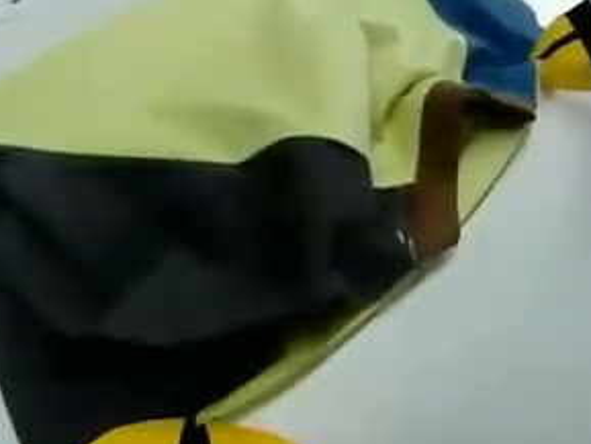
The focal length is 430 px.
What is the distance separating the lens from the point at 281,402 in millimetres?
126

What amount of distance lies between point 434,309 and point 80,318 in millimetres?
118

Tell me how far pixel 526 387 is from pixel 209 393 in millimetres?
113

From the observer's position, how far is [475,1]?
0.26 meters

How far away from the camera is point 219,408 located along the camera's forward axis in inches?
4.39

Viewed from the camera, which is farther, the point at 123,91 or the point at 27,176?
the point at 123,91

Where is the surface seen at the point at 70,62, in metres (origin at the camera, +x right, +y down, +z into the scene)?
(-0.097, -0.072, 0.165)

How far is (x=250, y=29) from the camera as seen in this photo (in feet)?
0.58

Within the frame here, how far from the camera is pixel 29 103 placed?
152 millimetres

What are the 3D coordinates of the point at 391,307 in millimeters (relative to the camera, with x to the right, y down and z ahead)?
(34, 29, 148)

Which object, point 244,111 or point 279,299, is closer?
point 279,299

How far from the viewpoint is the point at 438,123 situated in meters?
0.18

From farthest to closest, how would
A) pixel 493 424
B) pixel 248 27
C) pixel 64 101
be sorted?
pixel 248 27 → pixel 64 101 → pixel 493 424

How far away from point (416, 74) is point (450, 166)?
47 millimetres

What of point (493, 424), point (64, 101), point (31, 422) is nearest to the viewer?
point (31, 422)

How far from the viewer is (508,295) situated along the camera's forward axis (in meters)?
0.15

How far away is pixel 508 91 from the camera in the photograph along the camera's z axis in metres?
0.22

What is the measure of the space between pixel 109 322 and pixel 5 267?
4.7 cm

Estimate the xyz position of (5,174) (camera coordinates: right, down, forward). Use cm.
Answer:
(-10.8, -1.8, 13.6)

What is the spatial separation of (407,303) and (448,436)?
0.05 m

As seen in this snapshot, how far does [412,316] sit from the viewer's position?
147mm

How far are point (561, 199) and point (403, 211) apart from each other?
0.10 metres
